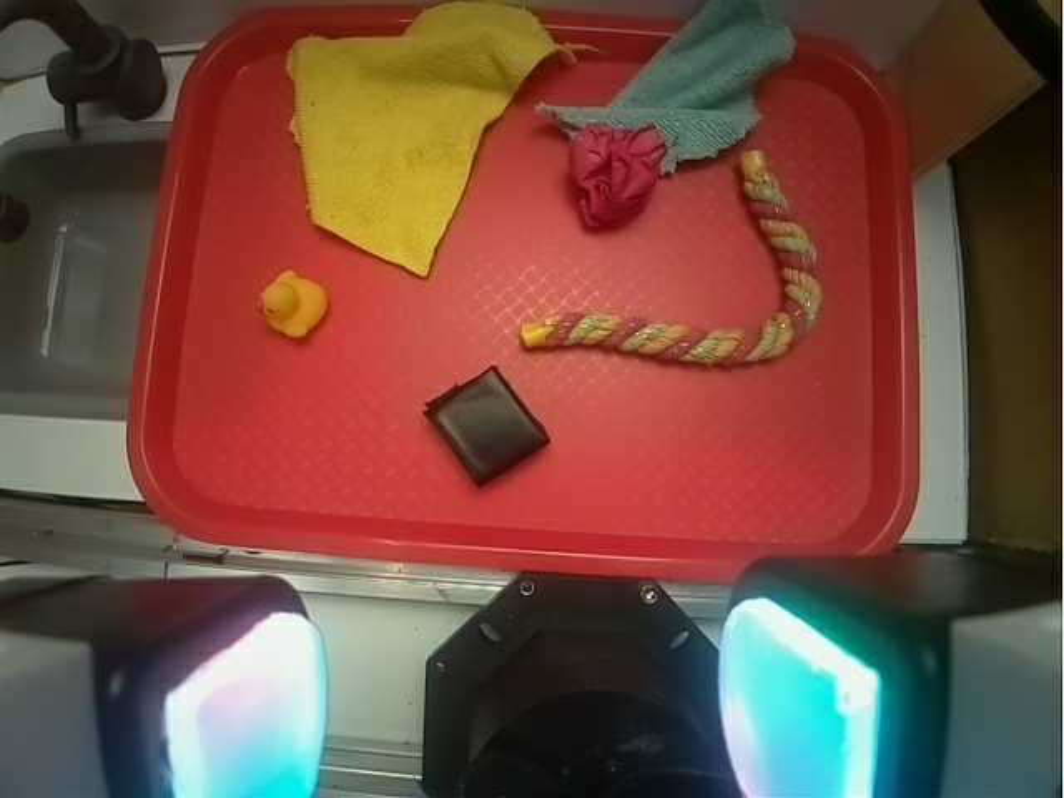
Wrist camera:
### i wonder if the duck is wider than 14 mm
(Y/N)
Y

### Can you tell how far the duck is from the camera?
About 277 mm

